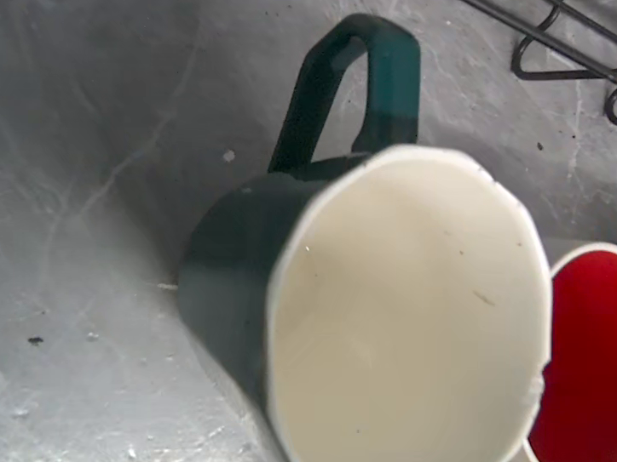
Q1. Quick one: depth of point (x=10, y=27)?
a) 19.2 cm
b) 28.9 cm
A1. a

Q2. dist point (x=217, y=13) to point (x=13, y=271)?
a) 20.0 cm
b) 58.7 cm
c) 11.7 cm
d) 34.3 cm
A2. c

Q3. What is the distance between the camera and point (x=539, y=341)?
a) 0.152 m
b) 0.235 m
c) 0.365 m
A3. a

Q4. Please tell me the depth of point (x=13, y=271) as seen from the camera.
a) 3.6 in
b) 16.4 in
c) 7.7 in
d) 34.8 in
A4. c

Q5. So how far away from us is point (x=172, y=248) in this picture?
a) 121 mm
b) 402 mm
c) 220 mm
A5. c

